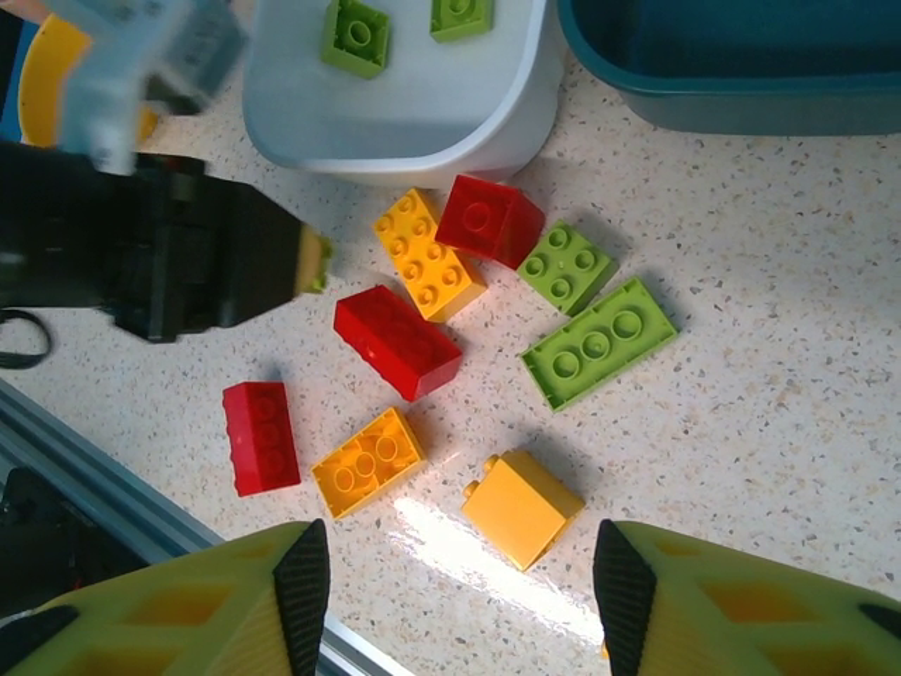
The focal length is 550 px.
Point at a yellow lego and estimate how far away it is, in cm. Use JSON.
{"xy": [442, 280], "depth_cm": 27.0}
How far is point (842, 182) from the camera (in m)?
0.215
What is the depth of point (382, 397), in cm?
30.8
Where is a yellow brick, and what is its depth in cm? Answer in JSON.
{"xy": [376, 457], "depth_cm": 28.4}
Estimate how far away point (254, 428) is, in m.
0.312
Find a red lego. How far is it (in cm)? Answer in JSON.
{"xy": [383, 327], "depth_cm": 27.6}
